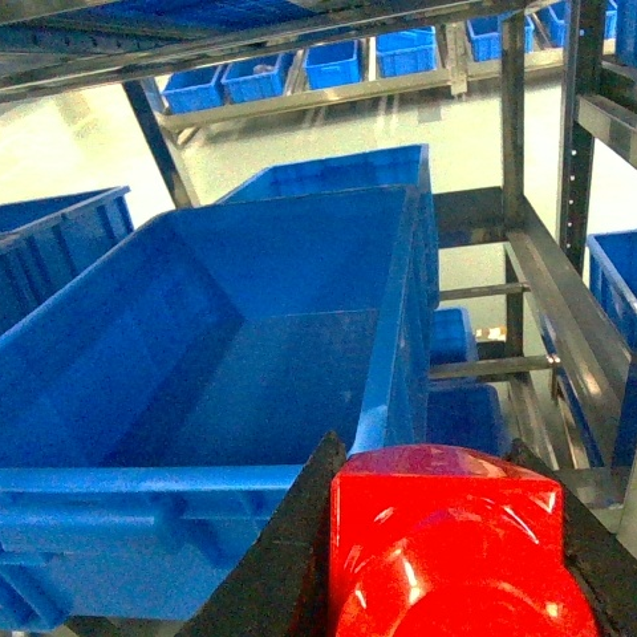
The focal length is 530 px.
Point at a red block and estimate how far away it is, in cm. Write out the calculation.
Pixel: (454, 543)
Edge pixels: (329, 540), (563, 540)
Apparent size = 563 − 329 = 234 px
True size ≈ 3.0 cm
Depth = focal length × true size / apparent size = 530 × 3.0 / 234 = 6.8 cm
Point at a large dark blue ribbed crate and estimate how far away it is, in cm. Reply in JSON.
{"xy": [194, 400], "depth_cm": 59.6}
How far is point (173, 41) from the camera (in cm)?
60.4
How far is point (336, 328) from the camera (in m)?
0.674
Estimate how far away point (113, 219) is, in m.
1.077
